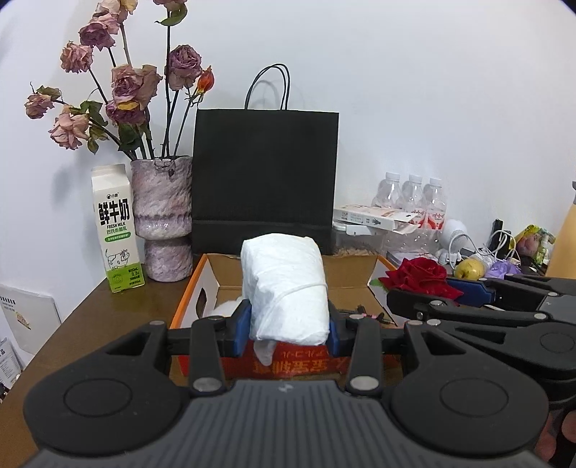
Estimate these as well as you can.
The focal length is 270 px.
Question: In terms of distance from the camera, does the open cardboard box at x=355, y=274 exceed the surface at x=404, y=385?
Answer: yes

Question: What's the camera depth reading for the surface at x=374, y=180 in cm? Round it. Just the number.
Answer: 58

Question: Tell me the distance from the camera to the surface at x=196, y=140. Answer in cm. Round it. Just the number.
Answer: 43

Question: So how far away from us is the surface at x=483, y=313 in this picture in cm? Round it. Just the number.
Answer: 10

Question: What's the distance to the surface at x=326, y=227 from the camera position in cm? Round it. Just the number.
Answer: 48

Question: How far does the surface at x=459, y=174 lie from the point of view of this shot in cm? Round it. Just the number.
Answer: 59

Question: distance from camera to the surface at x=167, y=256 in cm? Round it. Just the number.
Answer: 48

Question: Measure how far the surface at x=196, y=140 and the surface at x=326, y=227 are from each other. Answer in cm. Round it. Just the number.
Answer: 28

